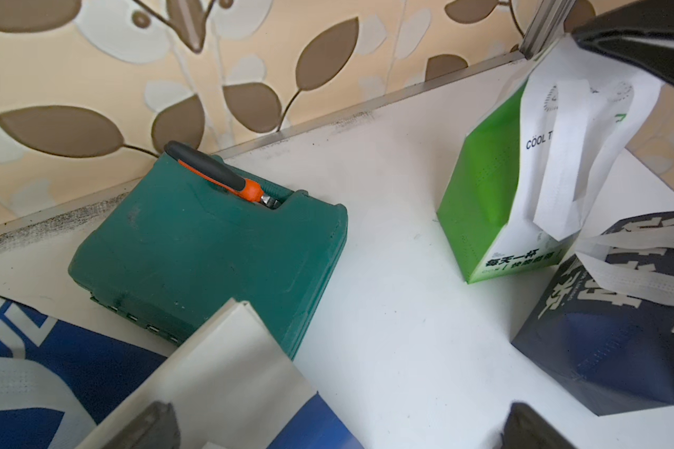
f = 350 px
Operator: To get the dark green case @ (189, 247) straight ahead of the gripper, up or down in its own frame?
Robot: The gripper should go down.
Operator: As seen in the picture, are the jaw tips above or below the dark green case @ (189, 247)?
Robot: In the picture, the jaw tips are below the dark green case @ (189, 247).
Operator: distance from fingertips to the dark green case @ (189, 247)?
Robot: 0.311 metres away.
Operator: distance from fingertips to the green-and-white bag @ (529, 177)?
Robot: 0.247 metres away.
